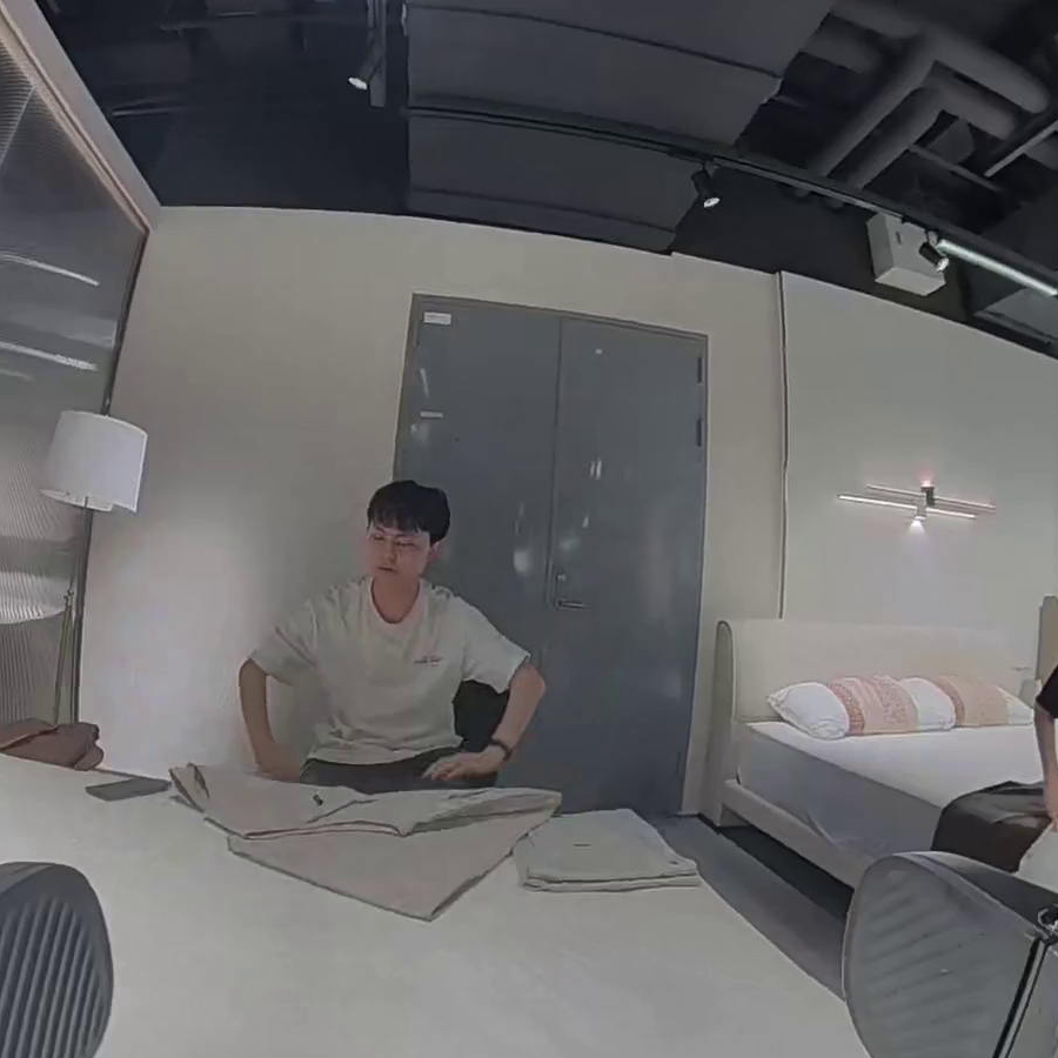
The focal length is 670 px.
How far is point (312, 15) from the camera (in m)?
2.556
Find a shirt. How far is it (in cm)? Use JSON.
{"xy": [389, 677], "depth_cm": 162.5}
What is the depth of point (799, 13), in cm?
151.2
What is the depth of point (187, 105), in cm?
294.3
